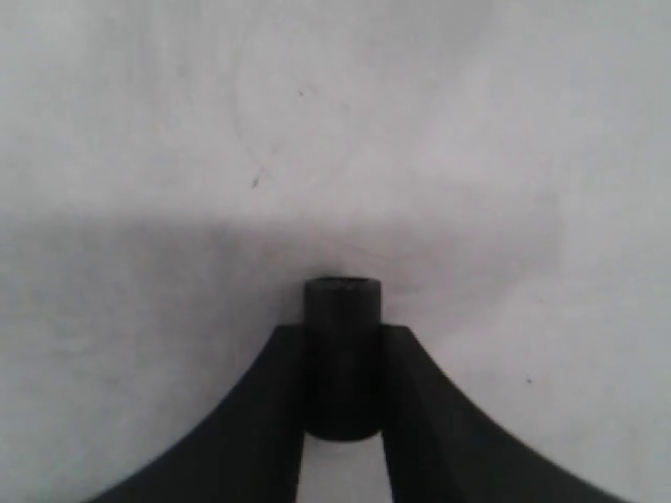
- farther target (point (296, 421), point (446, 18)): point (446, 18)
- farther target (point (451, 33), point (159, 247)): point (451, 33)
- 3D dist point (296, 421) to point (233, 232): 4 centimetres
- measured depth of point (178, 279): 11 centimetres
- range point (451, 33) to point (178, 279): 9 centimetres
